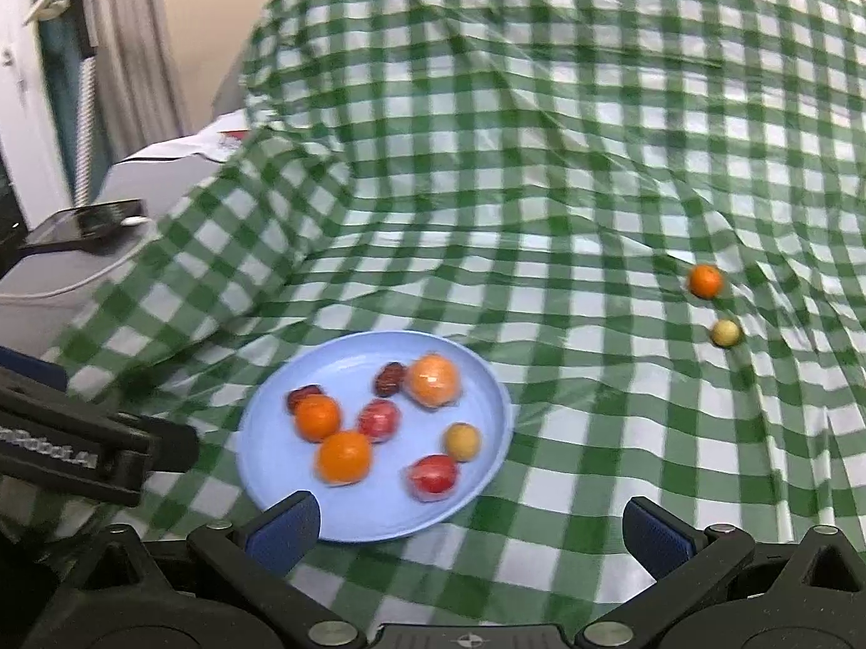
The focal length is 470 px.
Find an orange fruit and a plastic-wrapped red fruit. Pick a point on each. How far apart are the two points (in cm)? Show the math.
Orange fruit: at (342, 459), depth ≈ 29.8 cm
Plastic-wrapped red fruit: at (380, 416), depth ≈ 32.7 cm
Gap in the image plane ≈ 3.4 cm
Depth gap = 32.7 − 29.8 = 2.9 cm
Straight-line distance = √(gap in the image plane² + depth gap²) = √(3.4² + 2.9²) = 4.5 cm
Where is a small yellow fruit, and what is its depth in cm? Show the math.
Pixel: (460, 442)
Edges: (459, 461), (464, 423)
Size in pixels = √((464 − 459)² + (461 − 423)²) = 38 px
Actual size ≈ 2.6 cm
Distance from the camera = focal length × actual size / size in pixels = 470 × 2.6 / 38 = 32.2 cm
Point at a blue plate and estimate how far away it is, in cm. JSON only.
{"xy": [373, 509], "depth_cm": 29.7}
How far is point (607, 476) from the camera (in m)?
0.305
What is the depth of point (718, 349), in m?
0.394
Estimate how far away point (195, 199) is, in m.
0.408
